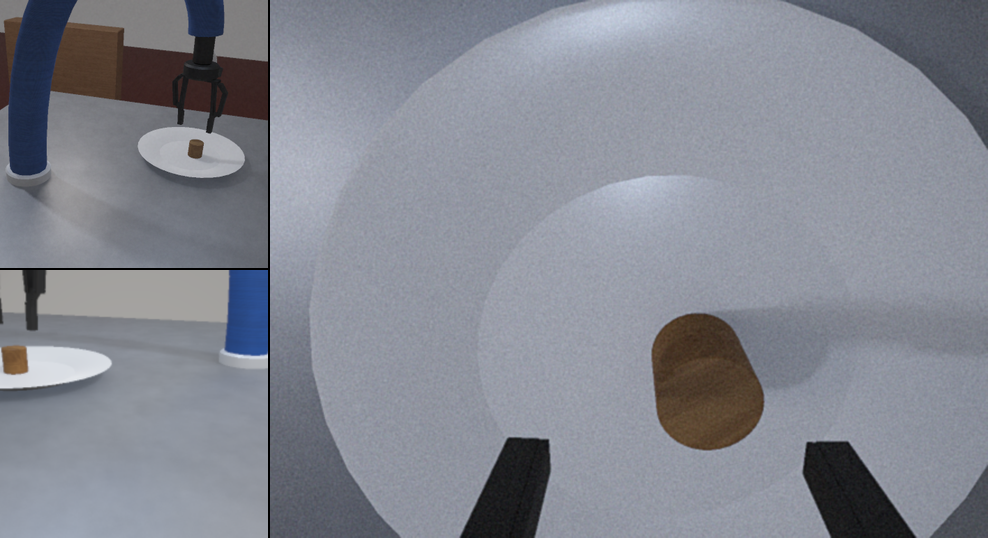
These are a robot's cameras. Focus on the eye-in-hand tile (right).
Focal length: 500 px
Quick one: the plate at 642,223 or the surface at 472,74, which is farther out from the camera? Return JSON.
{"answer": "plate at 642,223"}
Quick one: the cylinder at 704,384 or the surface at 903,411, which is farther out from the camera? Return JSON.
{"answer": "surface at 903,411"}
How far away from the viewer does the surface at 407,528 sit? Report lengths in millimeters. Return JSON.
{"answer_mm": 196}
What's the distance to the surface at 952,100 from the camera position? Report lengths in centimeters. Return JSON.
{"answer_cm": 16.5}
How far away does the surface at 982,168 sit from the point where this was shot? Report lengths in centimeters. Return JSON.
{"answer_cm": 15.3}
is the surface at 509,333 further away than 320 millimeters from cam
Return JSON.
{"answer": false}
